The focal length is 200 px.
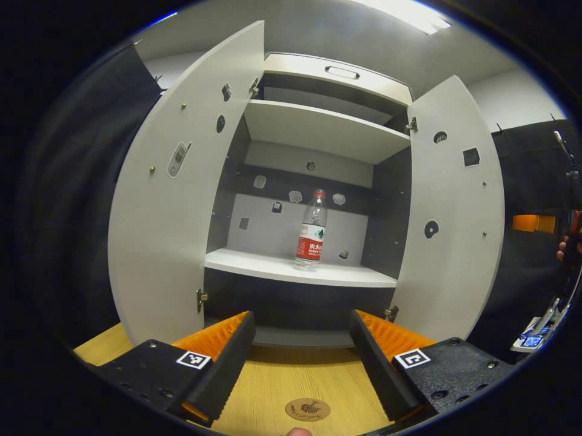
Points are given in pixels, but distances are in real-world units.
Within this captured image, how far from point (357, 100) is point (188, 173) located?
585 millimetres

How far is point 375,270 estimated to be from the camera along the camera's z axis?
0.554 metres

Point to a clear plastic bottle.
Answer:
(311,230)

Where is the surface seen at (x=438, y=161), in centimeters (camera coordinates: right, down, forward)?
(33.1, -14.9, 32.7)

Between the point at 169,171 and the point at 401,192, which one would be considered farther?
the point at 401,192

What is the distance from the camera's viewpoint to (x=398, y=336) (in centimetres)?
8.7

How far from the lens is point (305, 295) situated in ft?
2.107

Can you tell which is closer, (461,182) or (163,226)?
(163,226)

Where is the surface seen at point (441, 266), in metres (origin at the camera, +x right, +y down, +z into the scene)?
(0.289, 0.106, 0.282)

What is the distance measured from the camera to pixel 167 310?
211mm

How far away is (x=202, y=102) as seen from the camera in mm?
211

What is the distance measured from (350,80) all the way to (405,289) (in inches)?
26.54

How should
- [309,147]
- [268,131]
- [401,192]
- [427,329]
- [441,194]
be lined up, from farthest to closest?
[309,147] > [268,131] > [401,192] > [441,194] > [427,329]

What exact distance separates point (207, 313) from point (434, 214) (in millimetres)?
624

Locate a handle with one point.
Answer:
(341, 72)

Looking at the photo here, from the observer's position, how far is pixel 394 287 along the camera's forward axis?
0.413 meters

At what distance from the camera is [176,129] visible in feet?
0.596

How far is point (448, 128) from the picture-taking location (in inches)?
10.96

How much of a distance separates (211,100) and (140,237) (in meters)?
0.243
